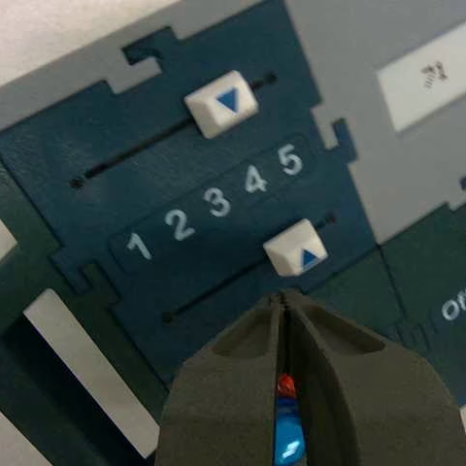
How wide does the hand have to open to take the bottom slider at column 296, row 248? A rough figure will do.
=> About 2 centimetres.
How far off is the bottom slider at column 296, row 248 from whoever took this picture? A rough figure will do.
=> About 14 centimetres from the camera.
